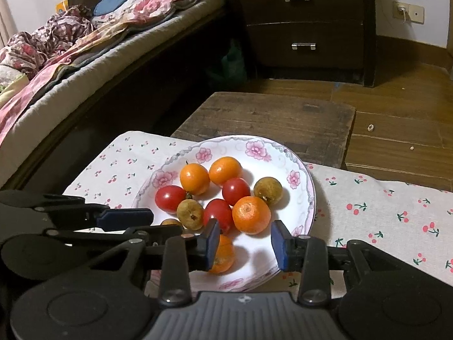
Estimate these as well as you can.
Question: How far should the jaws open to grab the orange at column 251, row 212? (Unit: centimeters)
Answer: 3.3

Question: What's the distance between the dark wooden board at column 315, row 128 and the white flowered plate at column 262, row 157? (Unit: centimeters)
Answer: 11.5

